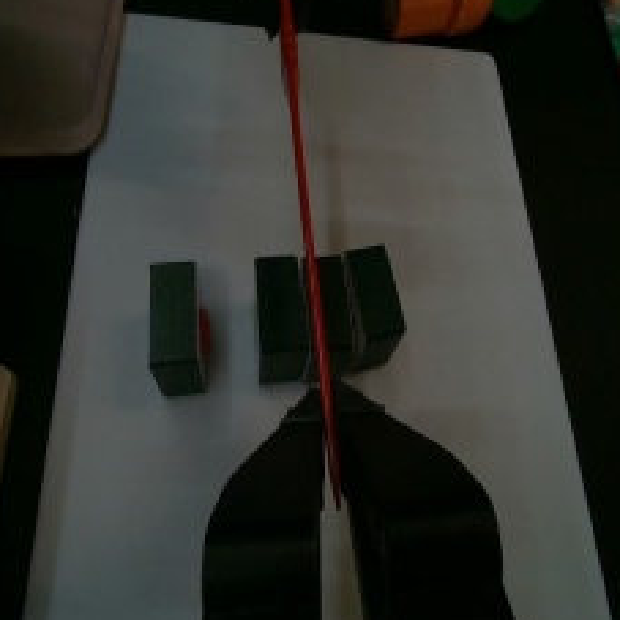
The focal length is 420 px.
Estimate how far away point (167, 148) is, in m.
0.237
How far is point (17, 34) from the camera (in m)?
0.248
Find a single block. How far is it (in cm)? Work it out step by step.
Location: (173, 323)
Edge pixels: (151, 329), (198, 329)
Size in pixels = 198 - 151 = 47 px
Real size ≈ 1.8 cm
Depth = focal length × real size / size in pixels = 420 × 1.8 / 47 = 16.1 cm
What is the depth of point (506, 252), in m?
0.242
